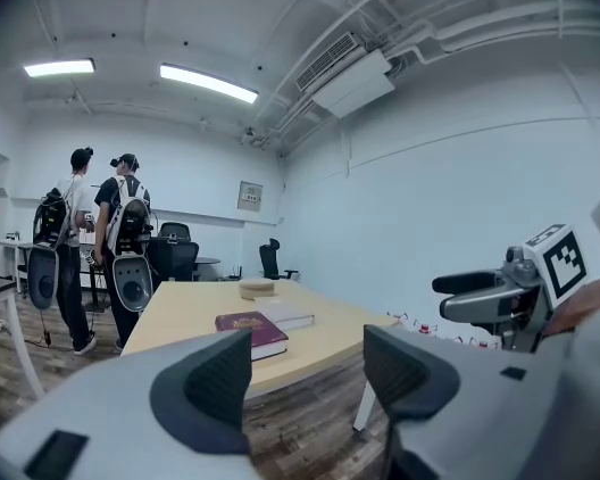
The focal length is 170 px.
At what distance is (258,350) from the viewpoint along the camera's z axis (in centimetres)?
38.0

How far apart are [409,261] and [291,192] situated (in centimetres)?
243.6

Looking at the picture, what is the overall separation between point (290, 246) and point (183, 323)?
263.0cm

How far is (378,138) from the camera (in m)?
1.758

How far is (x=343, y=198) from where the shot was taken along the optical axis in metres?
2.156

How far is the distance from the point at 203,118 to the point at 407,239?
330.0cm

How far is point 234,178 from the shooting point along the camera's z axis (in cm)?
305.1

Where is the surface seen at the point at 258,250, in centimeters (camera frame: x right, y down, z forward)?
(-83.0, 21.5, 336.7)

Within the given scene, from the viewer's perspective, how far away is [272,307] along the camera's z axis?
677 mm

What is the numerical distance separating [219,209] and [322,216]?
6.064 ft

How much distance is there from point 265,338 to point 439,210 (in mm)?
1622

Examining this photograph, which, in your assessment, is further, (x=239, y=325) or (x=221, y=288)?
(x=221, y=288)

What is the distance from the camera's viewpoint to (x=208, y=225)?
113.69 inches

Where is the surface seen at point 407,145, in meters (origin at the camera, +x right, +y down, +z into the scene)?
(1.113, -1.005, 1.474)

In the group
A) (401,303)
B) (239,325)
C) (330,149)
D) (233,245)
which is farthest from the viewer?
(233,245)

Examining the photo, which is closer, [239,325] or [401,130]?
[239,325]

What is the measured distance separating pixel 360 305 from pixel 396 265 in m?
0.624

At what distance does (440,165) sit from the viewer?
3.962 ft

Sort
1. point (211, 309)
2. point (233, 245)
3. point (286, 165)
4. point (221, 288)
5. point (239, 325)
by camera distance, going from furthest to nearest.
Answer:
point (286, 165), point (233, 245), point (221, 288), point (211, 309), point (239, 325)

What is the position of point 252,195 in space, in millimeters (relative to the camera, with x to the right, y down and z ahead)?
(-929, -884, 3259)

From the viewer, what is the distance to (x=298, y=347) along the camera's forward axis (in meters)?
0.455

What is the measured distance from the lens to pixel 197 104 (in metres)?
2.159
